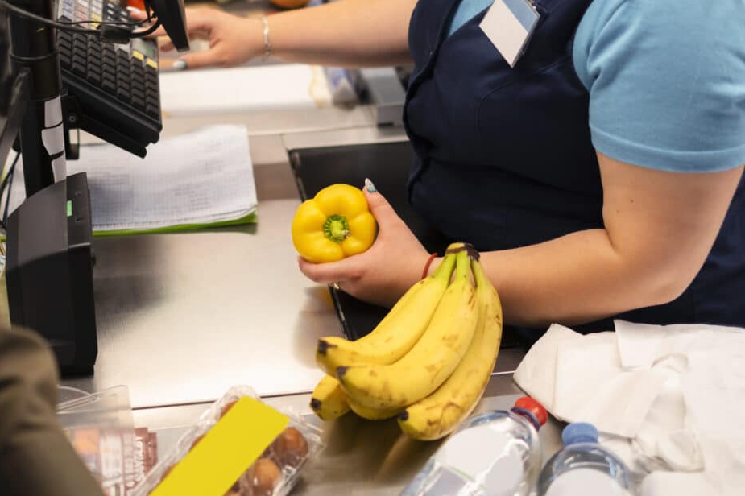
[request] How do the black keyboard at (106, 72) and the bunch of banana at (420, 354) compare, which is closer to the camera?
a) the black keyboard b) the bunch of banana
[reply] b
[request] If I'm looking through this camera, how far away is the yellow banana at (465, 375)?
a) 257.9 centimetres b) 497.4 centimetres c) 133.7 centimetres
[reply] c
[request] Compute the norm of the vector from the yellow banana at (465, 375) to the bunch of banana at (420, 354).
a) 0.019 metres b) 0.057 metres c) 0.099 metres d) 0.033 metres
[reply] b
